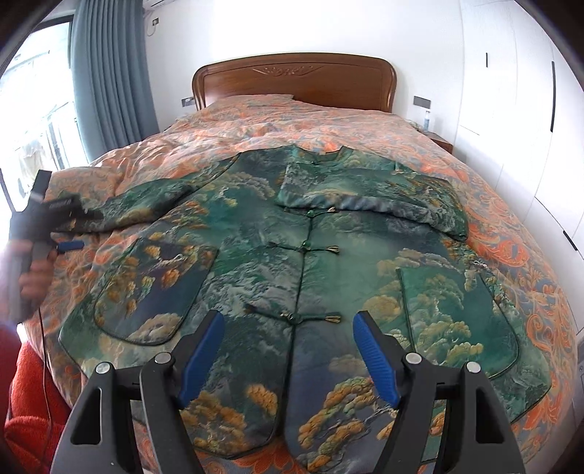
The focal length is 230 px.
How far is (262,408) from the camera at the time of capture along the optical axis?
13.0cm

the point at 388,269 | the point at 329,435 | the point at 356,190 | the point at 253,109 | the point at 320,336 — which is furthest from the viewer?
the point at 253,109

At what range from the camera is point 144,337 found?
16.4 cm

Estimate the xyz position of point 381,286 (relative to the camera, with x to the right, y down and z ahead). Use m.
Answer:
(0.091, 0.034, 0.206)

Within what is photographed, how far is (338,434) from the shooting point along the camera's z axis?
113 mm

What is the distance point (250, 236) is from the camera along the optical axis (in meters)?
0.28

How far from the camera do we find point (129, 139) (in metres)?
1.61

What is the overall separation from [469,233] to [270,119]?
3.742 ft

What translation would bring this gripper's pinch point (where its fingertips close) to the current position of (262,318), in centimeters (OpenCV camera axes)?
(-2.4, 2.1, 5.8)

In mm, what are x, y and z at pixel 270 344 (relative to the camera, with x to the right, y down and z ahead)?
(-15, 74, 169)

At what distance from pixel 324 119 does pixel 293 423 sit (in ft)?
4.25

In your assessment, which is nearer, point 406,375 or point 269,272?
point 406,375

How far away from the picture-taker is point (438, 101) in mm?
1423

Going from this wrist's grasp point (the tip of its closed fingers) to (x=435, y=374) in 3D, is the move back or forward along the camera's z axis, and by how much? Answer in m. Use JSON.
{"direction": "back", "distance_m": 0.070}

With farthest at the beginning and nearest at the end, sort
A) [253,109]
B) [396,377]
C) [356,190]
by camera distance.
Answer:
[253,109] > [356,190] > [396,377]

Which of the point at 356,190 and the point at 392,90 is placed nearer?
the point at 356,190

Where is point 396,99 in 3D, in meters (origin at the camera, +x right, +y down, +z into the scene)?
(0.983, -1.392, 1.539)

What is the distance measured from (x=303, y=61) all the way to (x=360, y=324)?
2.04 meters

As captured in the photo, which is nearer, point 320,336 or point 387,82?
point 320,336

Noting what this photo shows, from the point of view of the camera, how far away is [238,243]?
0.27 metres

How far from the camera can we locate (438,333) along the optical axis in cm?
15.6

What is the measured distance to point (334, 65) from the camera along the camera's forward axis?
135.7cm

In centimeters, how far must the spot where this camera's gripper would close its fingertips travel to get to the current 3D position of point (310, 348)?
5.8

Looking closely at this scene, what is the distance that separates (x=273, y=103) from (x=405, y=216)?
143.4 centimetres

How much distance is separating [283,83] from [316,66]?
0.32m

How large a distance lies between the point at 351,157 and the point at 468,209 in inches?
11.77

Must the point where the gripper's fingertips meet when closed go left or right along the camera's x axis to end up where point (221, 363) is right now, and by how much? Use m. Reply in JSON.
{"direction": "left", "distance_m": 0.053}
